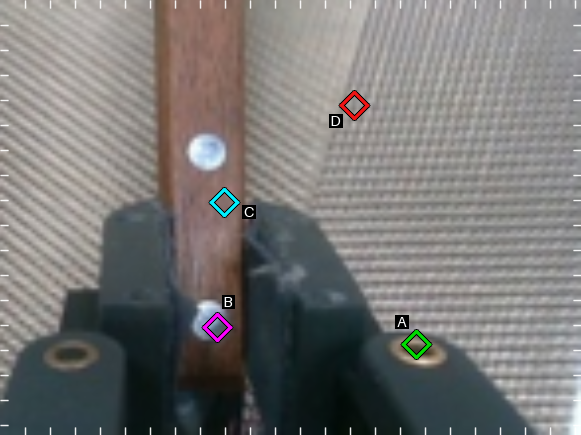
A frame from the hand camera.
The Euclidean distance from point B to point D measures 6.2 centimeters.
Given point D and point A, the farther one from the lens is point D.
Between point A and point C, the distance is 3.5 centimeters.
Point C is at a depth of 9.6 centimeters.
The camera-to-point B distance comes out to 9.5 centimeters.
